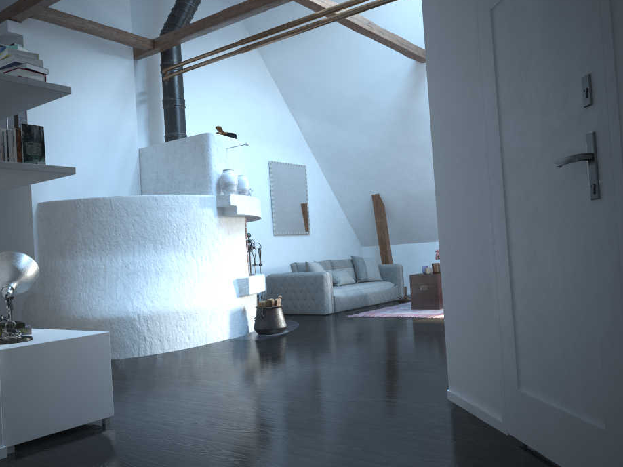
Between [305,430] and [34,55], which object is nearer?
[305,430]

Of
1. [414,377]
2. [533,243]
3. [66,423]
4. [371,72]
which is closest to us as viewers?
[533,243]

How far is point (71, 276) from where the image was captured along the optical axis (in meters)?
6.02

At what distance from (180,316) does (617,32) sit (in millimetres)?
4969

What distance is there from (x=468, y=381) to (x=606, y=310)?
1319 mm

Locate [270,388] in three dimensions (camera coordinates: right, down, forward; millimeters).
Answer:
(-275, 1026, 3978)

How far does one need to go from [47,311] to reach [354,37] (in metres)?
5.65

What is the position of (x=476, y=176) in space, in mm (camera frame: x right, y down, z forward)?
(788, -272, 2888)

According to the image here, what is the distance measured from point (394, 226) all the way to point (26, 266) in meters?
8.41

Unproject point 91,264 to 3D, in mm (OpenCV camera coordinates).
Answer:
(-2215, 315, 6033)

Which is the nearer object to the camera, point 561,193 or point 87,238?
point 561,193

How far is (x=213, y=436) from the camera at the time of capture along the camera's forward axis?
9.72 feet

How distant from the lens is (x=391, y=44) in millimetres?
7759

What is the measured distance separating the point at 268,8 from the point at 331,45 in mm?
2815

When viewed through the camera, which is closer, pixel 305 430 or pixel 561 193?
pixel 561 193

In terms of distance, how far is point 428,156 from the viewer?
9688 mm

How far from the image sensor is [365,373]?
4.25 meters

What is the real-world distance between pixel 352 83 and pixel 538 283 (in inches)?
293

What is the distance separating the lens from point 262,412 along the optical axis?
336 cm

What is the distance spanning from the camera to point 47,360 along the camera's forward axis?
305 cm

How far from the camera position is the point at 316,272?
8623 millimetres

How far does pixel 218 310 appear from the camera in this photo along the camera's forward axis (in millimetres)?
6472

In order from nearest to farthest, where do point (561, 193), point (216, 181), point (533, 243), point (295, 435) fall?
point (561, 193) < point (533, 243) < point (295, 435) < point (216, 181)
